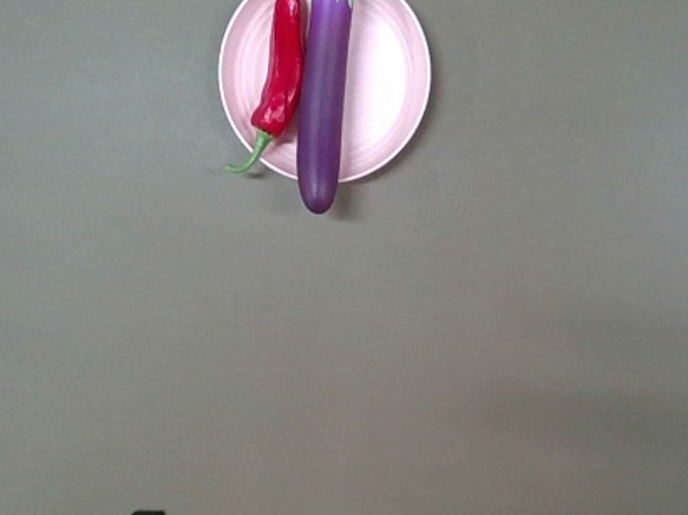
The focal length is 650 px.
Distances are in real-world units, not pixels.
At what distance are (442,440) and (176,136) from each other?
41.1 cm

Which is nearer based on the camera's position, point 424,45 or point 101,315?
point 424,45

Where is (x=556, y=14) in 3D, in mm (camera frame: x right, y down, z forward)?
(200, -228, 611)

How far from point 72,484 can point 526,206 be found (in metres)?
0.57

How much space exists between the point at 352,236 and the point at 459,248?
0.11 meters

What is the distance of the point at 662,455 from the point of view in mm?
631

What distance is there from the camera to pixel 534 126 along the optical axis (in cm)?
62.2

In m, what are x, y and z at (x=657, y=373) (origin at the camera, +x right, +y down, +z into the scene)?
(0.317, 0.117, 0.625)

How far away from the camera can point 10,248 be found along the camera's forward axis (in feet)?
2.31

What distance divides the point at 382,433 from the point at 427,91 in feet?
1.14

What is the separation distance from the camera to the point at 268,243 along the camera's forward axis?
66.8 centimetres

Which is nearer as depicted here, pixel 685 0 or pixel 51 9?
pixel 685 0

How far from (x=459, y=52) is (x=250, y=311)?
12.95 inches

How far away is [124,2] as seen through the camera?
2.184 ft

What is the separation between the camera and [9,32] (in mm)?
684

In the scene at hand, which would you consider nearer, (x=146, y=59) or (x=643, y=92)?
(x=643, y=92)

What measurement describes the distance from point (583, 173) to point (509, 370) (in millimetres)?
209

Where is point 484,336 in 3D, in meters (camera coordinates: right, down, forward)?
(0.143, 0.081, 0.646)

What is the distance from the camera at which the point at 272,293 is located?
2.205ft

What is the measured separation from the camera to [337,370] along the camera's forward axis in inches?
26.39

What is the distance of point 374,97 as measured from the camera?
63.1 cm
